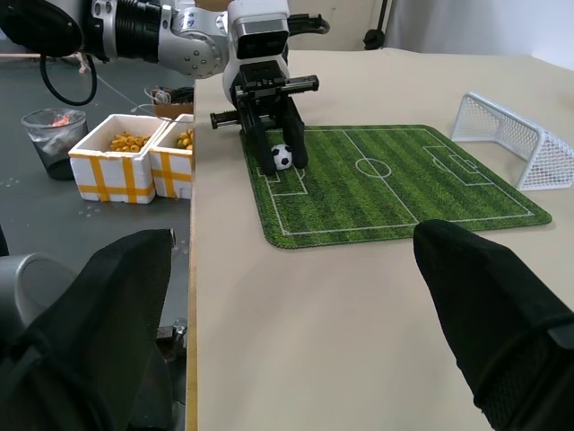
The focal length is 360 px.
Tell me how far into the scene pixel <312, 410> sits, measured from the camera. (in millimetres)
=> 150 millimetres
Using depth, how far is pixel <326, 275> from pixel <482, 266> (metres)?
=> 0.149 metres
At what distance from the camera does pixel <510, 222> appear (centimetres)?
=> 27.5 centimetres
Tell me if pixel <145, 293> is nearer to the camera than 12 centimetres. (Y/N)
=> Y
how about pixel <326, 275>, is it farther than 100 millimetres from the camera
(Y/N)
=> Y
